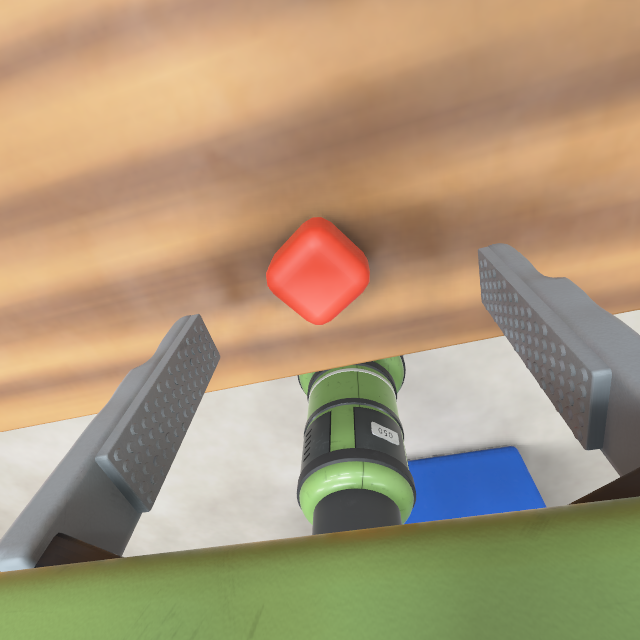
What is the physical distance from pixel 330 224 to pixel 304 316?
38mm

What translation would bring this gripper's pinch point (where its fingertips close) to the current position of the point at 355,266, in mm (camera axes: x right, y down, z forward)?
(7, -16, -3)

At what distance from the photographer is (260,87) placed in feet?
0.45

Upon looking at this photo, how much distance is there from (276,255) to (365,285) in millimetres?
38

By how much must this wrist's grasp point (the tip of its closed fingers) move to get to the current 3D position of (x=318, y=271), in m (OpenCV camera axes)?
(-0.007, -0.013, -0.005)

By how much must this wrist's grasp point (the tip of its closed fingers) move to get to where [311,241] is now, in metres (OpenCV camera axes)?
(-0.010, -0.024, -0.009)

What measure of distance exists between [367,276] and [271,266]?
37 millimetres

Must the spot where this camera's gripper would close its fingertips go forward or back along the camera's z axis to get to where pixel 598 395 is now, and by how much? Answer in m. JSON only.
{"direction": "back", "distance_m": 0.072}

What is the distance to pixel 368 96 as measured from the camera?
137 mm

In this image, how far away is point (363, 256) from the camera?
0.503ft

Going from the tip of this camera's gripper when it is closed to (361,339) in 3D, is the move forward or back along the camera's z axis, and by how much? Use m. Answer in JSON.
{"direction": "forward", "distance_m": 0.043}

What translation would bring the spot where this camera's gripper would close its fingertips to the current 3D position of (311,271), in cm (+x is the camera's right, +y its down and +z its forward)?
(-1.0, -1.3, -0.4)

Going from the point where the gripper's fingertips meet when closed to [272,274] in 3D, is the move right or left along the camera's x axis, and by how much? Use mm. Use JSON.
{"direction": "left", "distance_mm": 25}

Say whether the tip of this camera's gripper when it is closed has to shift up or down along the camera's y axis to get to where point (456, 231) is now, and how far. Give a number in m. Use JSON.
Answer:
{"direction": "up", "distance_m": 0.032}

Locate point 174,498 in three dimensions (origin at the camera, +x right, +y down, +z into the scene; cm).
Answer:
(-56.2, 69.0, 147.9)

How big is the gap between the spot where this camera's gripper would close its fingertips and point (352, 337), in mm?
46

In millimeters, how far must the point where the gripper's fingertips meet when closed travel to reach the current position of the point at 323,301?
6

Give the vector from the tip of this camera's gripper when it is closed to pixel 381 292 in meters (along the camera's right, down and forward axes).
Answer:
(0.022, -0.008, 0.030)

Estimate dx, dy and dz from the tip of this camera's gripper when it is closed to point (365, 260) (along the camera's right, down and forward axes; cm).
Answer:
(1.2, -1.9, 0.7)

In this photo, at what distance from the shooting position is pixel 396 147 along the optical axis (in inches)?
5.69
